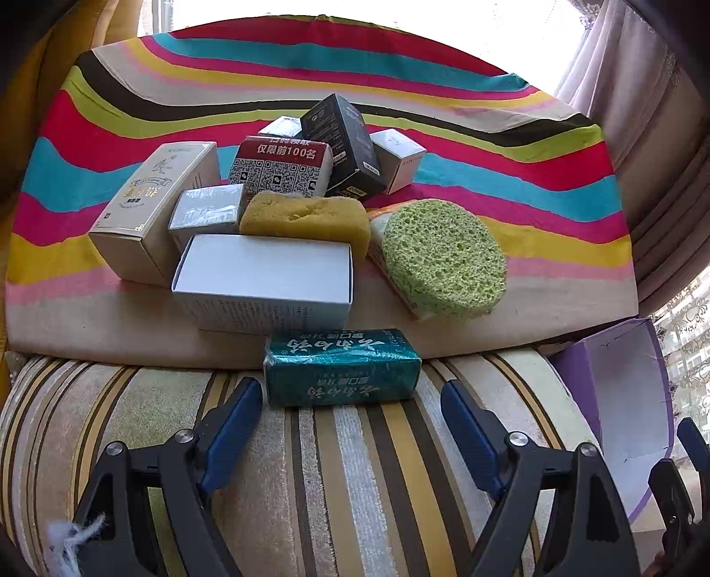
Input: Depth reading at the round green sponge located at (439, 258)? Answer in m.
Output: Roughly 0.137 m.
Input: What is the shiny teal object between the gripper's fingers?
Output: It is a small box with white lettering on it.
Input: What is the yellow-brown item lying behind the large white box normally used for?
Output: Wiping and cleaning
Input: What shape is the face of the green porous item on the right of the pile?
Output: Its face is round.
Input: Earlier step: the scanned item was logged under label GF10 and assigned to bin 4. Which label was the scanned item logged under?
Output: The scanned item was logged under label GF10.
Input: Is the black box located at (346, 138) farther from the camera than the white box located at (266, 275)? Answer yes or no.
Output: Yes.
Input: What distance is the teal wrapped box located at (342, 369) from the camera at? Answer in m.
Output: Roughly 0.111 m.
